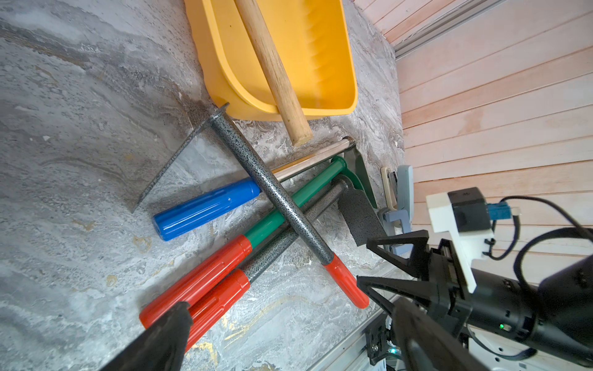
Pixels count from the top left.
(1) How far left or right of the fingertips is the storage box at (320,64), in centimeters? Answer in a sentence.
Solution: The lateral move that lines the hand up with the storage box at (320,64) is 5.2 cm to the right.
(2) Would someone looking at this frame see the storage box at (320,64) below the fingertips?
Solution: No.
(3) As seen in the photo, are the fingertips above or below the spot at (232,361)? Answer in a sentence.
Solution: In the photo, the fingertips are above the spot at (232,361).
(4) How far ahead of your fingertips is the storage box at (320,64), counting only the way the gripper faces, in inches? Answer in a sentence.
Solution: Moving straight along its axis, the tool tip reaches the level of the storage box at (320,64) after 14.1 in.
